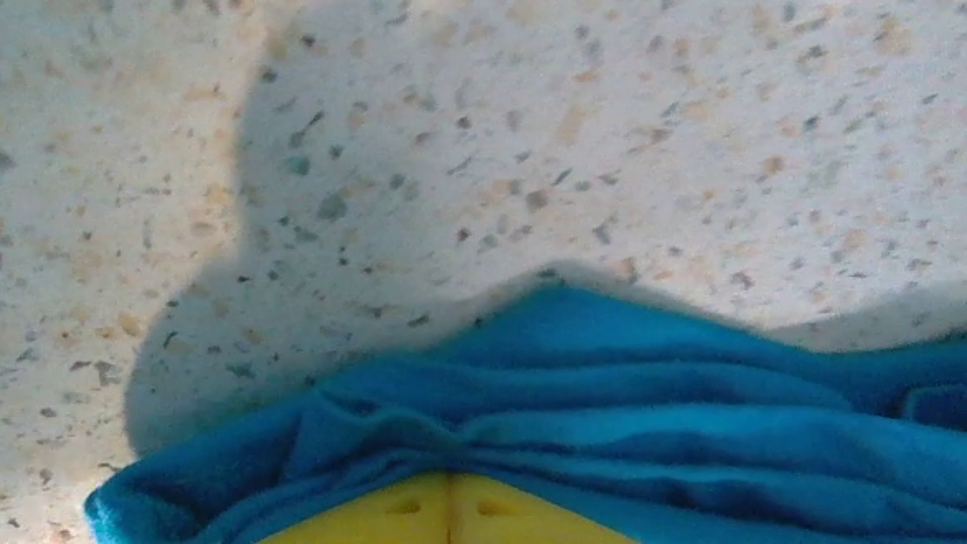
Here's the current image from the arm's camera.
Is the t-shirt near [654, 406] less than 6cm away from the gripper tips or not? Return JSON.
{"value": true}
